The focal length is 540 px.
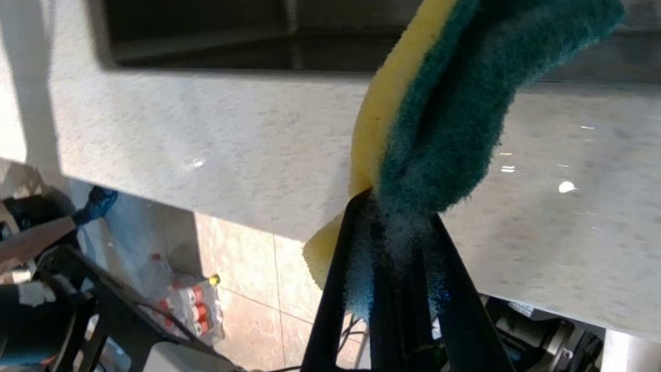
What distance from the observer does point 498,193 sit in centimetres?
24.4

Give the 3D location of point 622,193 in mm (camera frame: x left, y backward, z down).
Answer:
(-115, -209, 3)

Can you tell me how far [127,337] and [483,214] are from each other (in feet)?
1.405

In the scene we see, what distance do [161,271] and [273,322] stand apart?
60.7 cm

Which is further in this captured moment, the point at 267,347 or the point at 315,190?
the point at 267,347

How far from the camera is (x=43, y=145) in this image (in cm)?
52.6

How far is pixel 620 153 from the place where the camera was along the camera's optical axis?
20.7 centimetres

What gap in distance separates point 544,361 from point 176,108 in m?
0.834

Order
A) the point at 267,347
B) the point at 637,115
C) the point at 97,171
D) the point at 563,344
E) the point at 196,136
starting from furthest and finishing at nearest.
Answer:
the point at 267,347 > the point at 563,344 > the point at 97,171 > the point at 196,136 > the point at 637,115

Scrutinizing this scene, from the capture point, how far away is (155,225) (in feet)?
6.846

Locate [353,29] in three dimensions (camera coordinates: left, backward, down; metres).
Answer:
(-0.021, -0.510, -0.144)

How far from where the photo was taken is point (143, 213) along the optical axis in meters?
2.122

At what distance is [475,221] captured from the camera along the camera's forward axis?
0.836 feet

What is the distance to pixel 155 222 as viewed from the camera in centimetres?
208.2

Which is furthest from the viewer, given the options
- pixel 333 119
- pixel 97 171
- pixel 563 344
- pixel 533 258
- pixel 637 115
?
pixel 563 344

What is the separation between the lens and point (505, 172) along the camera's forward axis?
23.9 centimetres

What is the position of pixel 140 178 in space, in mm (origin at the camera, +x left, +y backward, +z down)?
(151, -432, -6)

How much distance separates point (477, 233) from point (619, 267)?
64 millimetres

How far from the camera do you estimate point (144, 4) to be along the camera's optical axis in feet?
1.480

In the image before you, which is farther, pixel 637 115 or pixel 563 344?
pixel 563 344

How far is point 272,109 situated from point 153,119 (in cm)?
12.5

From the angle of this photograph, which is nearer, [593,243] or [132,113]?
[593,243]

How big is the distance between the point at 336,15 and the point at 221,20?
10.7 cm
